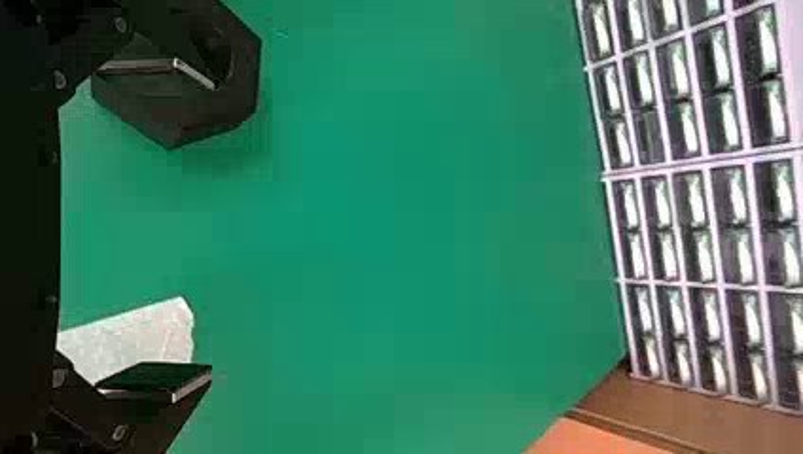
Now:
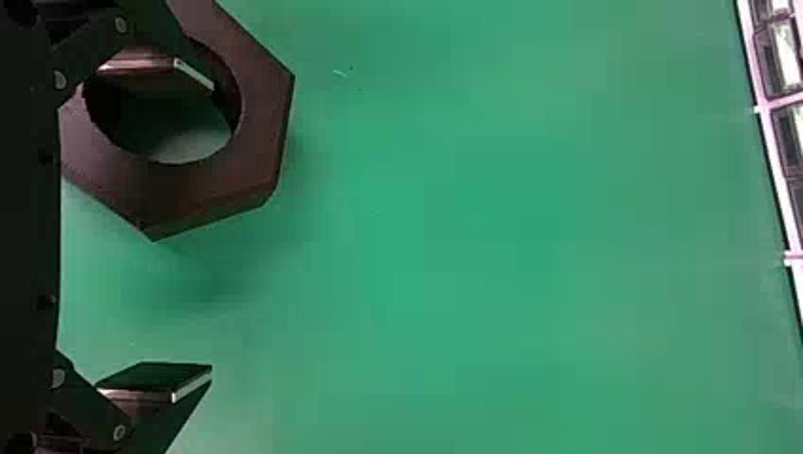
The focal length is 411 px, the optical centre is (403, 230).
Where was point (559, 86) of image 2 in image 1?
[440, 48]
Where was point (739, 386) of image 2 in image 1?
[567, 263]
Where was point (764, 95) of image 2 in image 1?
[590, 58]
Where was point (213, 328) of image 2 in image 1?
[211, 213]
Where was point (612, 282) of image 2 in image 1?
[479, 190]
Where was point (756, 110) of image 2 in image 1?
[585, 69]
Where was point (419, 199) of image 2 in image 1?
[342, 129]
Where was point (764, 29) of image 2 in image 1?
[588, 8]
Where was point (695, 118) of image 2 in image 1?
[541, 73]
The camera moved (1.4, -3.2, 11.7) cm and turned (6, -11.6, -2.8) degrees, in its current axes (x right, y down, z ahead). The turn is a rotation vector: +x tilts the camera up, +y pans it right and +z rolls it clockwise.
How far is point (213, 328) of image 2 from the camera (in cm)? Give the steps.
Same point in image 1: (211, 213)
Lens distortion: small
With the camera's turn undone = (211, 213) rotated by (-6, 11.6, 2.8) degrees = (305, 249)
Disparity in x = 305 - 213 = 92 px
Pixels from centre = 305 - 403 = -98 px
Depth = (focal length · move right - pixels from centre · move ahead) / disparity = (411 · 1.4 - (-98) · 11.7) / 92 = (575.4 - (-1146.6)) / 92 = 1722 / 92 = 18.7 cm
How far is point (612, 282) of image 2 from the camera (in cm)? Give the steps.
Same point in image 1: (479, 190)
Lens distortion: small
With the camera's turn undone = (479, 190) rotated by (-6, 11.6, 2.8) degrees = (570, 238)
Disparity in y = 238 - 282 = -44 px
Pixels from centre = 238 - 230 = 8 px
Depth = (focal length · move down - pixels from centre · move ahead) / disparity = (411 · (-3.2) - 8 · 11.7) / (-44) = (-1315.2 - 93.6) / (-44) = -1408.8 / (-44) = 32.0 cm
